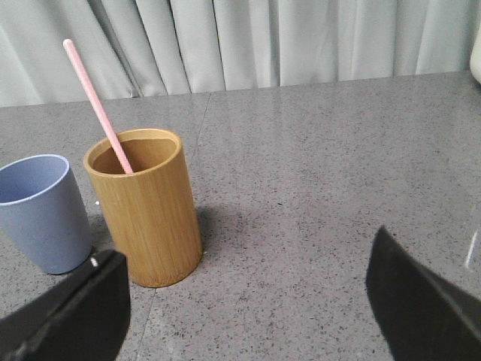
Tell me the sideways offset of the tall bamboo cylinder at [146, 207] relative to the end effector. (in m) Estimate: 0.078 metres left.
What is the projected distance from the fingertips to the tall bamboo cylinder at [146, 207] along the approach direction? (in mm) Something like 173 millimetres.
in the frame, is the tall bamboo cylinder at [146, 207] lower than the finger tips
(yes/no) No.
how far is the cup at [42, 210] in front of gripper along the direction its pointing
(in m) 0.195 metres.
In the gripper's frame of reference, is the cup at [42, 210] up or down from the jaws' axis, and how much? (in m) Move the gripper 0.075 metres down.
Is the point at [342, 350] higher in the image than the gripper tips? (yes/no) No.
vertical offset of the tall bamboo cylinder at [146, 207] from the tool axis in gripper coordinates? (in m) Move the gripper 0.062 metres down.
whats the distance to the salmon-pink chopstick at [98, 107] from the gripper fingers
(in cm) I'd put it at 26.2 centimetres.
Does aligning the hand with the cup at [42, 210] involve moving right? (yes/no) no
